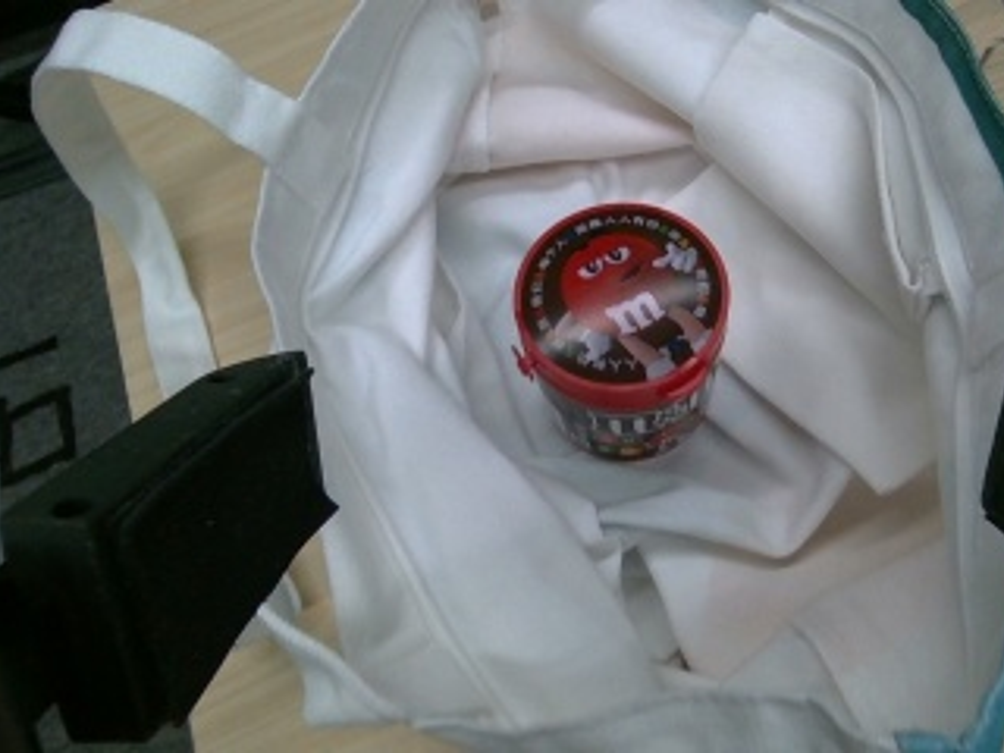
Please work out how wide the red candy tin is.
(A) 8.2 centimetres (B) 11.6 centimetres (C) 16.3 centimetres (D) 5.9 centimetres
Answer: (D)
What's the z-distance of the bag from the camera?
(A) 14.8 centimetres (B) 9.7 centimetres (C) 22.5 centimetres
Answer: (C)
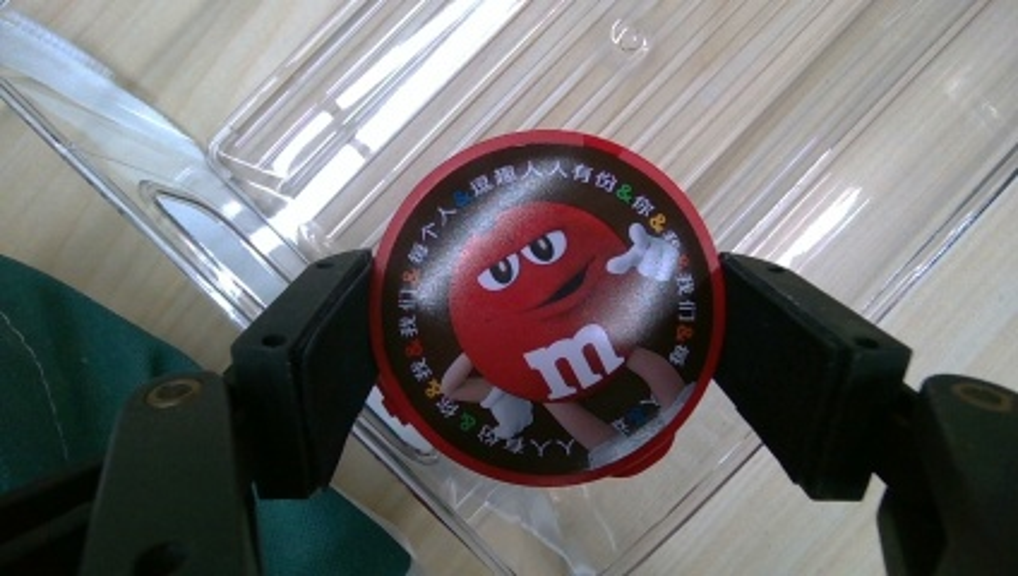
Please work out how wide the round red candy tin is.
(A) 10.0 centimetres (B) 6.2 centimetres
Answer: (B)
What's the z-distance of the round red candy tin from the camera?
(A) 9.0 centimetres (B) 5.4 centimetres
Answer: (A)
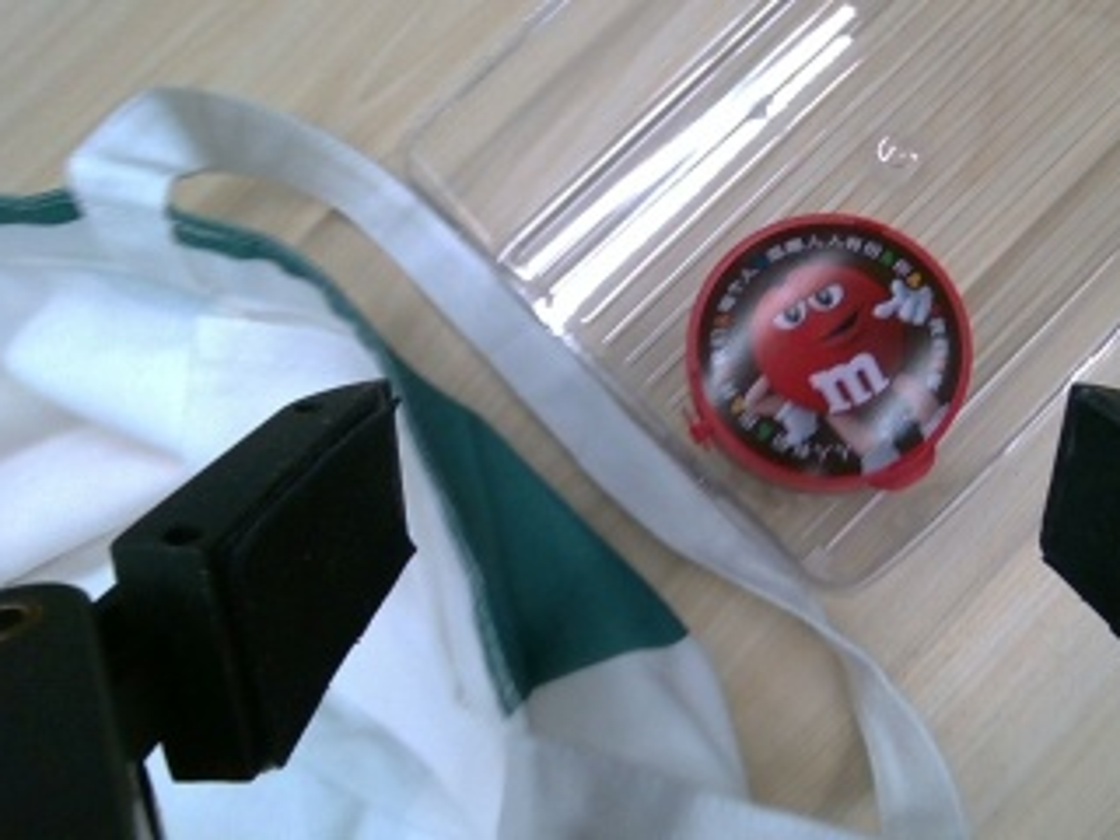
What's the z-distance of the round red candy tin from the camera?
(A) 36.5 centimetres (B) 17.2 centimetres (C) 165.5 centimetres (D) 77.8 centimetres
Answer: (B)
